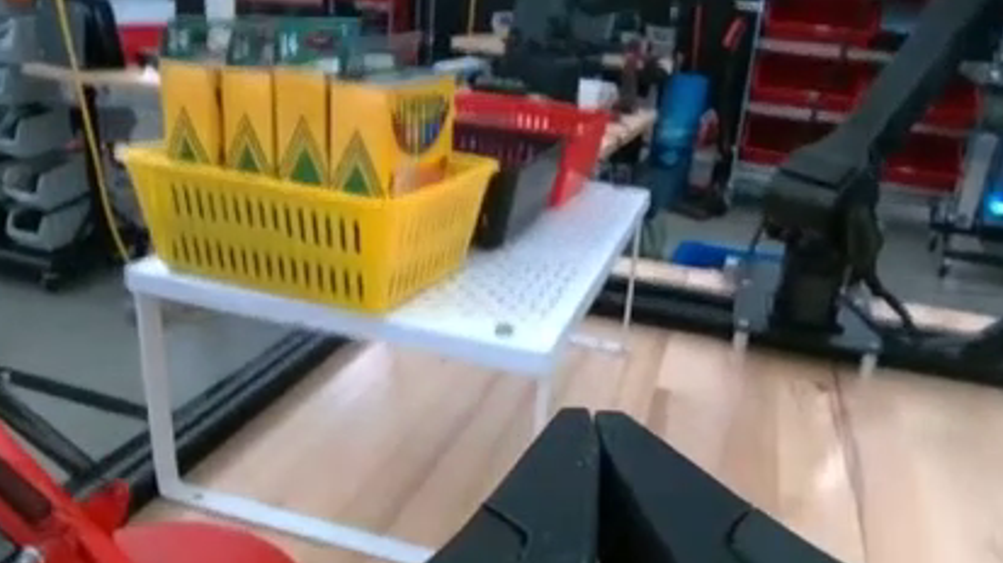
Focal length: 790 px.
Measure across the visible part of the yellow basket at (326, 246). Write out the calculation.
Physical size ≈ 15.6 cm
Edge pixels: (150, 226), (472, 234)
Size in pixels = √((472 - 150)² + (234 - 226)²) = 322 px
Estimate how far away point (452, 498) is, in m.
0.46
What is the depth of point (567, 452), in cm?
9.1
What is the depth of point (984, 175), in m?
3.45
